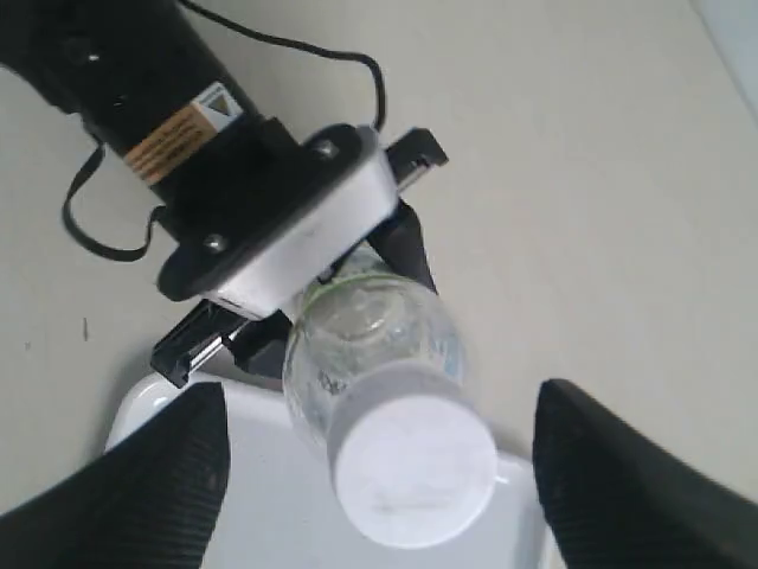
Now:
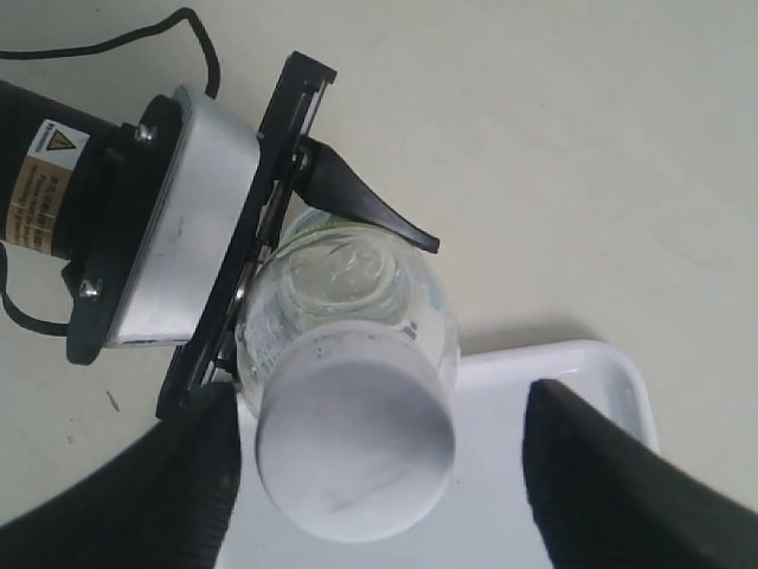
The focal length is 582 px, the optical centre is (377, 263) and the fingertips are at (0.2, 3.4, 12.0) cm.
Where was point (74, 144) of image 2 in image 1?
[229, 112]
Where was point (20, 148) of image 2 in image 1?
[184, 93]
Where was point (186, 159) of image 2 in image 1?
[349, 184]
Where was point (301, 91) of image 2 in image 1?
[412, 159]
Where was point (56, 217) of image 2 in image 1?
[183, 161]
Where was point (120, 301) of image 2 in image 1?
[227, 262]
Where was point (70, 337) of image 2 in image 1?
[172, 271]
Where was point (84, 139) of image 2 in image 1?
[238, 112]
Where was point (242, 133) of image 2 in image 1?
[389, 182]
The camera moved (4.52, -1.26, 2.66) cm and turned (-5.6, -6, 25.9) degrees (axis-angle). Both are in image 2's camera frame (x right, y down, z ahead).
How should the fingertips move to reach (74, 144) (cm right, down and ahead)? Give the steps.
Match in image 1: (229, 112)
Lens distortion: small
Without the rotation = (229, 112) rotated by (5.6, 6, -25.9) degrees = (225, 124)
Shift in x = 225 - 74 = 151 px
Pixels from centre = 225 - 377 = -152 px
Depth = (focal length * move right - pixels from centre * move ahead) / shift = (582 * 4.52 - (-152) * 2.66) / 151 = (2630.64 - (-404.32)) / 151 = 3034.96 / 151 = 20.1 cm
Right of the camera ~ -10.3 cm
Down from the camera ~ -4.1 cm
Offset = (right, down, depth) - fingertips = (-10.3, -4.1, 20.1) - (0.2, 3.4, 12.0) = (-10.5, -7.5, 8.1) cm
Would closing now pinch that exact spot? no
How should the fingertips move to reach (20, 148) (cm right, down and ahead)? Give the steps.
Match in image 1: (184, 93)
Lens distortion: small
Without the rotation = (184, 93) rotated by (5.6, 6, -25.9) degrees = (178, 127)
Shift in x = 178 - 20 = 158 px
Pixels from centre = 178 - 377 = -199 px
Depth = (focal length * move right - pixels from centre * move ahead) / shift = (582 * 4.52 - (-199) * 2.66) / 158 = (2630.64 - (-529.34)) / 158 = 3159.98 / 158 = 20.0 cm
Right of the camera ~ -12.1 cm
Down from the camera ~ -3.9 cm
Offset = (right, down, depth) - fingertips = (-12.1, -3.9, 20.0) - (0.2, 3.4, 12.0) = (-12.3, -7.3, 8.0) cm
Would closing now pinch that exact spot? no
